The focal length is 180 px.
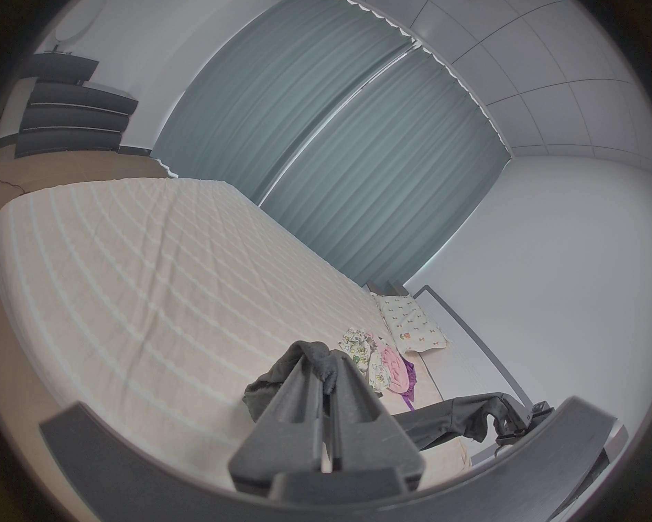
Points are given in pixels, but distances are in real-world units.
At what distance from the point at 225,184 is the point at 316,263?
925mm

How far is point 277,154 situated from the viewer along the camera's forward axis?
4.855 ft

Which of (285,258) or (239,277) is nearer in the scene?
(239,277)

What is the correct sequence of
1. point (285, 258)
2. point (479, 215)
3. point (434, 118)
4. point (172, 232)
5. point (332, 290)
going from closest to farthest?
point (172, 232)
point (285, 258)
point (332, 290)
point (434, 118)
point (479, 215)

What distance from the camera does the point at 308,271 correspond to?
1.078m

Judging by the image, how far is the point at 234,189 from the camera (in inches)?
49.12

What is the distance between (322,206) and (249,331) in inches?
56.53

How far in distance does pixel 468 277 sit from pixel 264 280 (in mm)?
1617

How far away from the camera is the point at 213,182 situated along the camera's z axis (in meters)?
1.050

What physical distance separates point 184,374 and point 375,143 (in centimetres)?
193.8

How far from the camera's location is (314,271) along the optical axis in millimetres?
1159

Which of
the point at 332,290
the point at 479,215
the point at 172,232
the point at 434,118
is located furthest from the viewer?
the point at 479,215

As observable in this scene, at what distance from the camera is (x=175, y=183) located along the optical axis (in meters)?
0.678

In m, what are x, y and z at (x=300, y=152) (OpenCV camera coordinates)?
(-0.233, -0.996, 1.487)

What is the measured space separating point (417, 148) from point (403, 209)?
2.092 ft

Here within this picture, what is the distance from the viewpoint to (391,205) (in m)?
1.684

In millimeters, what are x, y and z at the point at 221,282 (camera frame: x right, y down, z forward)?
(-327, 68, 511)

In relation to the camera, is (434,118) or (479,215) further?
(479,215)

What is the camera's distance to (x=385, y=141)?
1454 millimetres

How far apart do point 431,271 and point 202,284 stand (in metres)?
1.980

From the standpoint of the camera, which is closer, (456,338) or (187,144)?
(456,338)

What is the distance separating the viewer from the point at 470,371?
32.45 inches

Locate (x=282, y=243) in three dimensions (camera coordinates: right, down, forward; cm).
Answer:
(-27.8, -11.0, 112.3)
